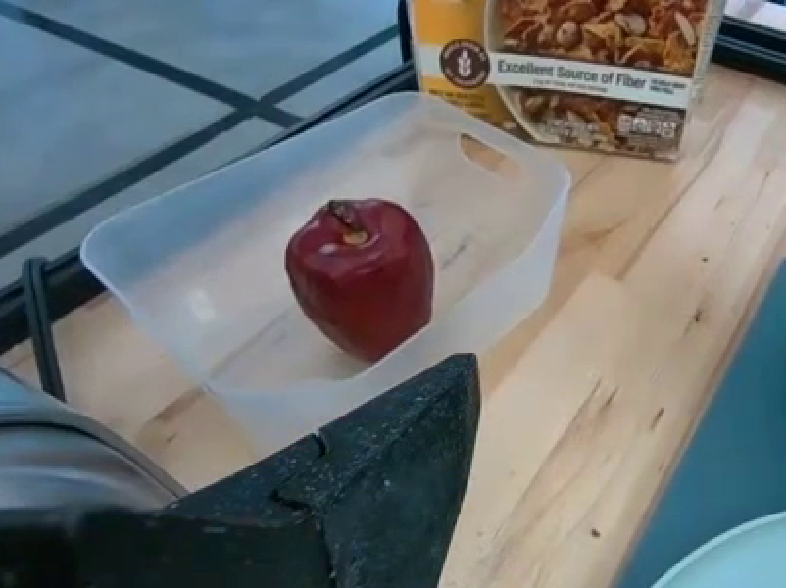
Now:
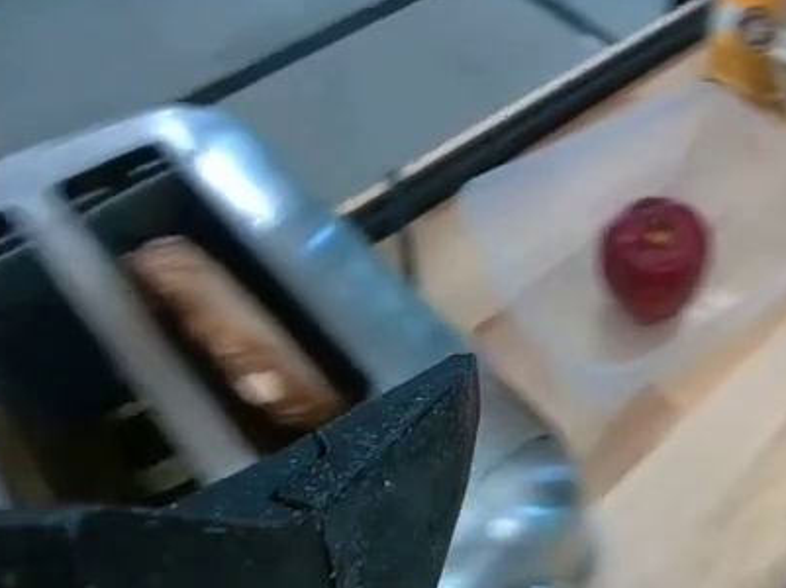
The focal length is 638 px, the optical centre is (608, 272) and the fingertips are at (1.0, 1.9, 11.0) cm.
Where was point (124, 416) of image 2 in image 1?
out of view
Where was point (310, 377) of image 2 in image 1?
out of view
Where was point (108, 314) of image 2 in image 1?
out of view
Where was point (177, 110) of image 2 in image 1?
out of view
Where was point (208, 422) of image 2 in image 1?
out of view
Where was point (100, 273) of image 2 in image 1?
out of view
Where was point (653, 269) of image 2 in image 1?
[352, 273]
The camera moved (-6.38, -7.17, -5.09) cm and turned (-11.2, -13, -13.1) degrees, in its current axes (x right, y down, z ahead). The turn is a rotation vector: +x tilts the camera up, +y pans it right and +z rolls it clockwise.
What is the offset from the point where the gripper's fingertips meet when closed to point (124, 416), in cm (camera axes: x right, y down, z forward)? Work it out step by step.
In image 1: out of view, so can't triangulate
Estimated depth ≈ 25.1 cm
Right of the camera ≈ -19.3 cm
Down from the camera ≈ 5.7 cm
From the fingertips = (right, down, depth) - fingertips = (-19.3, 5.7, 25.1) - (1.0, 1.9, 11.0) = (-20.3, 3.8, 14.1) cm
If I closed now, would that point be between the fingertips? no
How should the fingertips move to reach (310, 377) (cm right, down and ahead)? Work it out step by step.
In image 1: out of view, so can't triangulate
Estimated depth ≈ 17.3 cm
Right of the camera = (x - centre x) × depth / focal length = (310 - 608) × 17.3 / 638 = -8.1 cm
Down from the camera = (y - centre y) × depth / focal length = (377 - 272) × 17.3 / 638 = 2.8 cm
From the fingertips = (right, down, depth) - fingertips = (-8.1, 2.8, 17.3) - (1.0, 1.9, 11.0) = (-9.1, 0.9, 6.3) cm
If I closed now, would that point be between the fingertips? no
